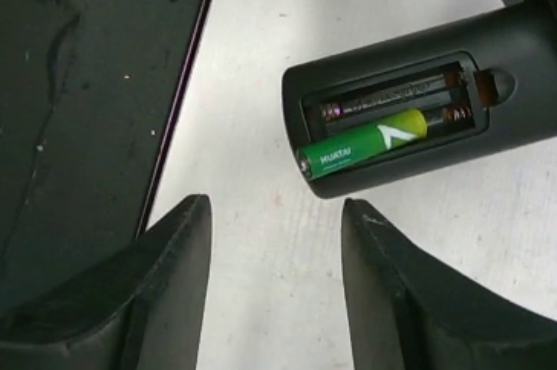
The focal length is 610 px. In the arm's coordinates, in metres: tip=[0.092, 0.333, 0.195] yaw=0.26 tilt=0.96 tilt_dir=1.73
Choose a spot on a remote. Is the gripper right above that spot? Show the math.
Remote: pixel (519, 80)
Going straight down, the gripper lands at: (230, 201)
Offset right in the image ~ 0.082 m
Offset up in the image ~ 0.040 m
Image right, in the arm's axes = (cos(yaw), sin(yaw)) = (cos(0.26), sin(0.26)) = (0.966, 0.257)
Image up, in the arm's axes = (-sin(yaw), cos(yaw)) = (-0.257, 0.966)
Move = offset right * image right + offset up * image up = 0.082 * (0.966, 0.257) + 0.040 * (-0.257, 0.966) = (0.069, 0.060) m
Target = tip + move = (0.092, 0.333) + (0.069, 0.060) = (0.161, 0.393) m
Length of the move = sqrt(0.069**2 + 0.060**2) = 0.091 m
Lined up (within 0.02 m)? 0.091 >= 0.02, so no
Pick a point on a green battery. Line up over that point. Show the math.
Green battery: pixel (374, 141)
Going straight down, the gripper lands at: (230, 201)
Offset right in the image ~ 0.035 m
Offset up in the image ~ 0.021 m
Image right, in the arm's axes = (cos(yaw), sin(yaw)) = (cos(0.26), sin(0.26)) = (0.966, 0.257)
Image up, in the arm's axes = (-sin(yaw), cos(yaw)) = (-0.257, 0.966)
Move = offset right * image right + offset up * image up = 0.035 * (0.966, 0.257) + 0.021 * (-0.257, 0.966) = (0.028, 0.029) m
Target = tip + move = (0.092, 0.333) + (0.028, 0.029) = (0.120, 0.362) m
Length of the move = sqrt(0.028**2 + 0.029**2) = 0.040 m
Lined up before moving (within 0.02 m)? 0.040 >= 0.02, so no
